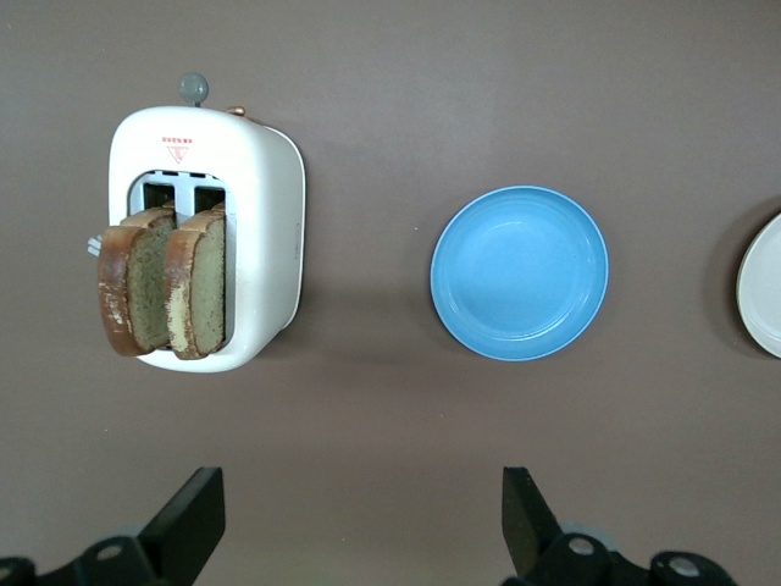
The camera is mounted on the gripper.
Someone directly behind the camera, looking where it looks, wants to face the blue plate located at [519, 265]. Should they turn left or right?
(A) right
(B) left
A
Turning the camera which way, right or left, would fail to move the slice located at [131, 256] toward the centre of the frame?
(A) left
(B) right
B
